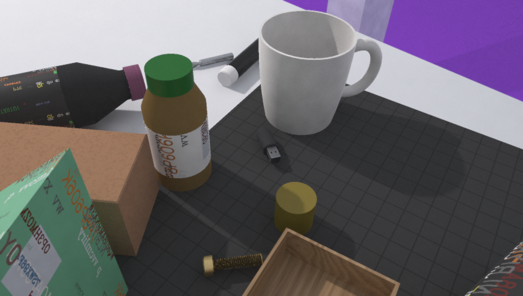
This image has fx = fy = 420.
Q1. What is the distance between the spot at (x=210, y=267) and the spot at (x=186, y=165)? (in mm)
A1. 75 millimeters.

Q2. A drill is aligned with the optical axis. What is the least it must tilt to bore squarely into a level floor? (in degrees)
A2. 45 deg.

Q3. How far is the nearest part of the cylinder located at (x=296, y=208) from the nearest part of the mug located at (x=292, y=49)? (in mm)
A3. 72 millimeters.

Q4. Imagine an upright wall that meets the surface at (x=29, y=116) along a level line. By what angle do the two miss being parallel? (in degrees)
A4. 17 deg.

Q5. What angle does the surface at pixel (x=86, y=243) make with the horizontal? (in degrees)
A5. 90 deg.

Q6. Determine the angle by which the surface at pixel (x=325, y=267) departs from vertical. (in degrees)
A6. 0 deg.

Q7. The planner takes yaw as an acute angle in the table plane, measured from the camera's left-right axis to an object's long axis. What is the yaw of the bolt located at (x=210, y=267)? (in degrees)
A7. 9 deg.

